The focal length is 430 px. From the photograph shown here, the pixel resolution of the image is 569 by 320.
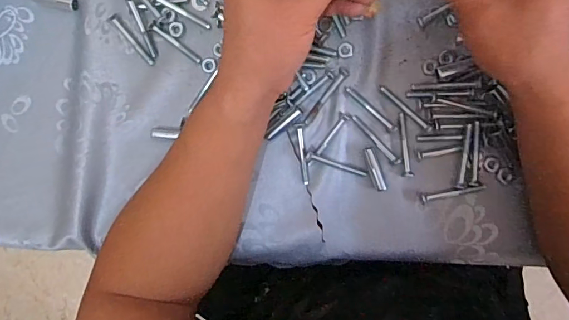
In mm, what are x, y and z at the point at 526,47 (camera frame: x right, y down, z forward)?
(152, -71, 269)

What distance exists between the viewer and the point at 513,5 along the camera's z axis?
0.848ft

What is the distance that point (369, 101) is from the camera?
1.232 ft

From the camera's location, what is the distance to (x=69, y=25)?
396 millimetres

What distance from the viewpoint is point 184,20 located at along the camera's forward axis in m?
0.385

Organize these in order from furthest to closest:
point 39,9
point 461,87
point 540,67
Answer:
point 39,9 > point 461,87 > point 540,67

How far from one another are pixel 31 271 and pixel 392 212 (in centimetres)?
124.0

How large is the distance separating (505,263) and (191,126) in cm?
29.8

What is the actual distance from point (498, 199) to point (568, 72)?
0.443 ft

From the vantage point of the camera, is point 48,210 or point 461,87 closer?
point 461,87

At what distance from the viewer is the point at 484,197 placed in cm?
37.6

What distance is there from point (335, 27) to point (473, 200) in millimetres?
195

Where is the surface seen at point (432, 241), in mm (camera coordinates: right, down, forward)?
(134, 73, 386)

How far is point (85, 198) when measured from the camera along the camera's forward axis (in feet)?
1.334

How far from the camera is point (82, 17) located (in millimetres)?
392

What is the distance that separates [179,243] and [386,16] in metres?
0.254

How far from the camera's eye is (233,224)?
1.201 feet

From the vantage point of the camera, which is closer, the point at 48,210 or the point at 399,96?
the point at 399,96

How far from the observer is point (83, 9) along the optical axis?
0.392 meters

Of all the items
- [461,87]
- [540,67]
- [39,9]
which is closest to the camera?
[540,67]

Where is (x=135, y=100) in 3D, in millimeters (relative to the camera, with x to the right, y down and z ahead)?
(-140, -56, 400)

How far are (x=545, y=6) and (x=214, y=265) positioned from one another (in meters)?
0.305

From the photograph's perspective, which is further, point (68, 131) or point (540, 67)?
point (68, 131)
